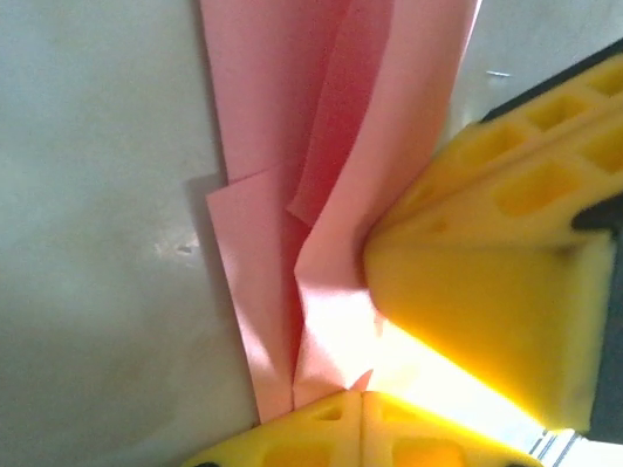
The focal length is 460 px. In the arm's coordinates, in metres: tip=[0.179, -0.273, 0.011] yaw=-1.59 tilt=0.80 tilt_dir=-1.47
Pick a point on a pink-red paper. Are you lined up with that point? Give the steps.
Pink-red paper: at (334, 56)
Spot straight below the gripper: (355, 411)
Gap right in the picture ~ -0.006 m
Gap up in the picture ~ 0.068 m
Picture right, in the arm's axes = (cos(yaw), sin(yaw)) = (cos(-1.59), sin(-1.59)) = (-0.019, -1.000)
Picture up, in the arm's axes = (-sin(yaw), cos(yaw)) = (1.000, -0.019)
Move = gap right * picture right + gap up * picture up = -0.006 * (-0.019, -1.000) + 0.068 * (1.000, -0.019) = (0.068, 0.005) m
Goal = tip + move = (0.179, -0.273) + (0.068, 0.005) = (0.247, -0.268) m
Length of the move = sqrt(0.068**2 + 0.005**2) = 0.068 m
Lined up (within 0.02 m)? 0.068 >= 0.02, so no
